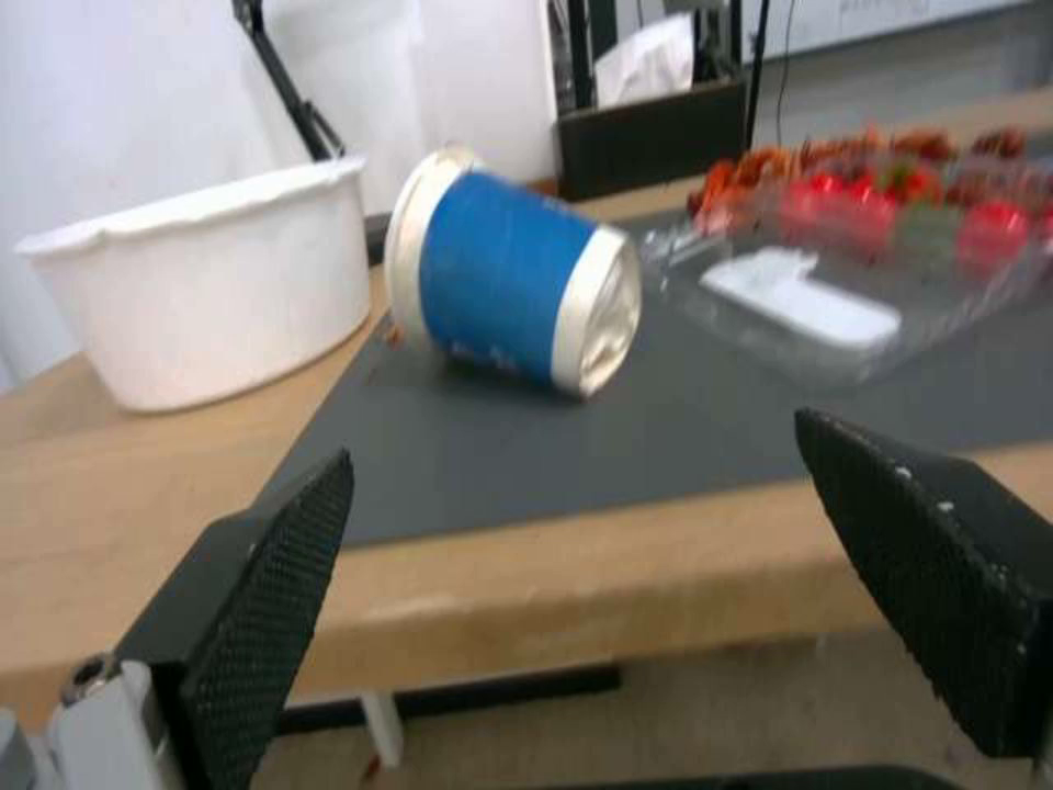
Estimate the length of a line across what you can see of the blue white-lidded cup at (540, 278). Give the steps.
True size ≈ 13.3 cm
Edge pixels: (388, 232), (641, 310)
Size in pixels = sqrt((641 - 388)^2 + (310 - 232)^2) = 265 px
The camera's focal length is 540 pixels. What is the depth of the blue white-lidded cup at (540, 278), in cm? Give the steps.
Depth = focal length * true size / size in pixels = 540 * 13.3 / 265 = 27.1 cm
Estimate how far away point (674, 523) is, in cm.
17.6
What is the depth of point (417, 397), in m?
0.290
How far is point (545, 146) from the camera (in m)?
0.707
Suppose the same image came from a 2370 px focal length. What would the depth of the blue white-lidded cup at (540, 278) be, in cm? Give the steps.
Depth = focal length * true size / size in pixels = 2370 * 13.3 / 265 = 118.9 cm
